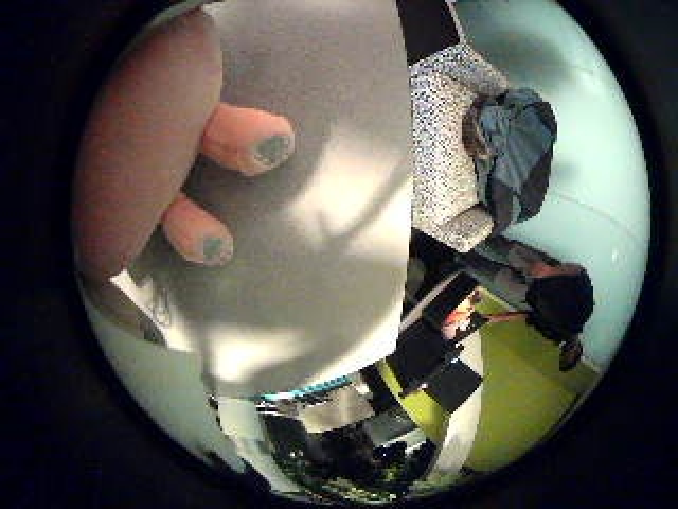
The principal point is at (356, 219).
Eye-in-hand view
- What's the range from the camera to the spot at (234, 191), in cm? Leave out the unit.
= 6.9
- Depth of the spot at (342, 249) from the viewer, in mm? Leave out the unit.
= 108
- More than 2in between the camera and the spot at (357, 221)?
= yep
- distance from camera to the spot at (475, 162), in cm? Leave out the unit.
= 65.0
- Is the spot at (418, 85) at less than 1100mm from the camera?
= yep
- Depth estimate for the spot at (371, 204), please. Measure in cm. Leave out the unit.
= 10.7
